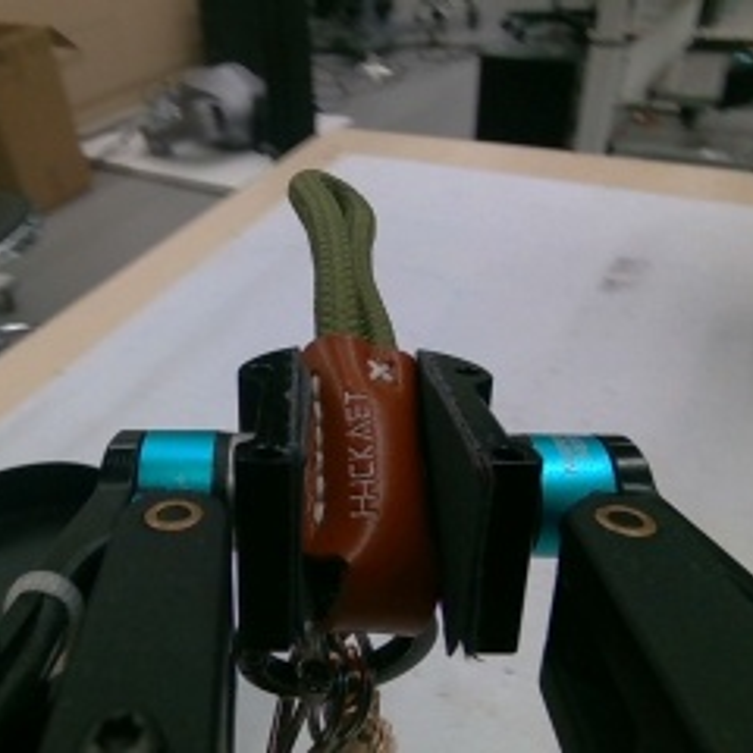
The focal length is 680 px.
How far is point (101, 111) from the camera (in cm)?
289.3
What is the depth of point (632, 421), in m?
0.362
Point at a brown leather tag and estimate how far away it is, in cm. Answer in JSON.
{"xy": [362, 522], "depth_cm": 8.7}
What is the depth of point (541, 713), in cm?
25.0
